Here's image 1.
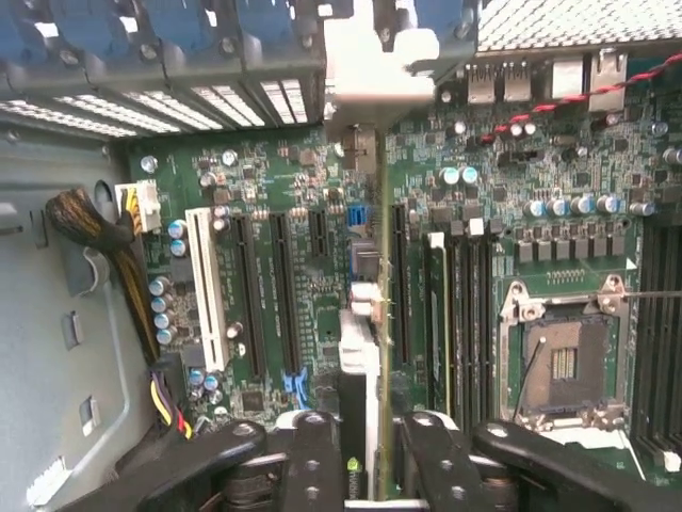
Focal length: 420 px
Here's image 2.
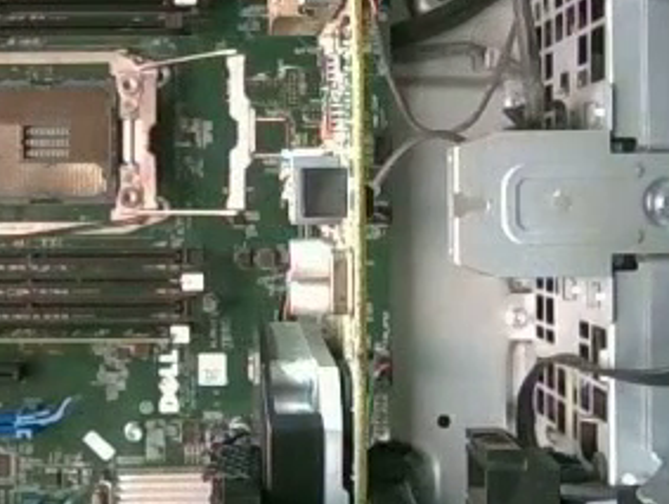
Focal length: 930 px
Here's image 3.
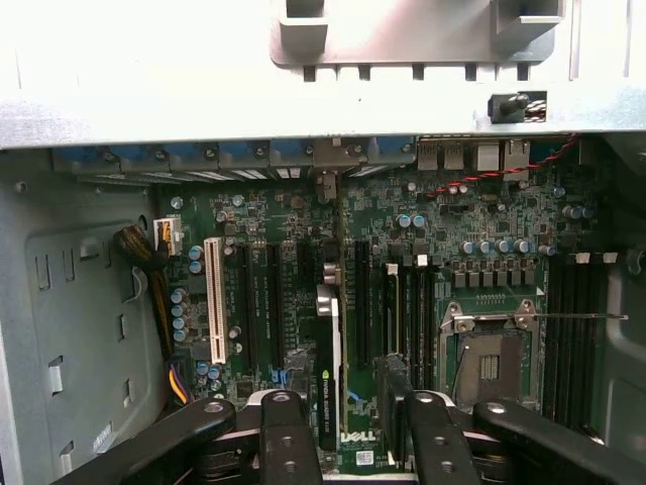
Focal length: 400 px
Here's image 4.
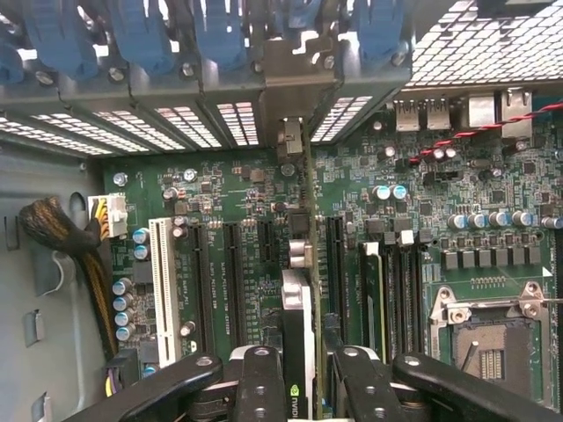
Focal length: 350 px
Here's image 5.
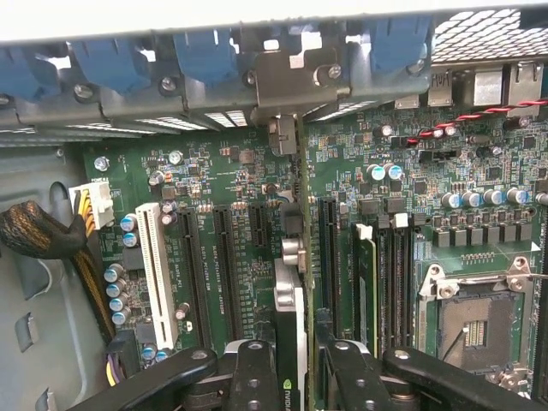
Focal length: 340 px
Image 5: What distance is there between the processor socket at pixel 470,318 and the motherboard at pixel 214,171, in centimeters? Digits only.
18.8

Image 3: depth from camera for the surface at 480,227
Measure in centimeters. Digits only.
28.5

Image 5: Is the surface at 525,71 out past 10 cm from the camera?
Yes.

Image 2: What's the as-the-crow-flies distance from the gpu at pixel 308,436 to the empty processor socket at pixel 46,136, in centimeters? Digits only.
28.0

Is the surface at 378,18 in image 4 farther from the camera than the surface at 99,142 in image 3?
No.

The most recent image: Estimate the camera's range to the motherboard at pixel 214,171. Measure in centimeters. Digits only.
19.4

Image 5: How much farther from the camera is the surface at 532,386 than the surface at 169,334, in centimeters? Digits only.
3.2

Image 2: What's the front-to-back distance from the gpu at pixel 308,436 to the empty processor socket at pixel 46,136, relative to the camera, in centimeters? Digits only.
24.3

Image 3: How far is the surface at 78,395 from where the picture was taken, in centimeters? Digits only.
17.6

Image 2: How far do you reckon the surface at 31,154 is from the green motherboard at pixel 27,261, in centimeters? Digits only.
4.4

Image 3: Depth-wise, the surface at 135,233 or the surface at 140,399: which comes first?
surface at 135,233

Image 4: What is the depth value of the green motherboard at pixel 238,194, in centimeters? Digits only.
20.9

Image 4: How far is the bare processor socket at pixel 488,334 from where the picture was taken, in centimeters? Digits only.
21.4

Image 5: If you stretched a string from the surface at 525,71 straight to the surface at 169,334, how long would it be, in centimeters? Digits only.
23.6

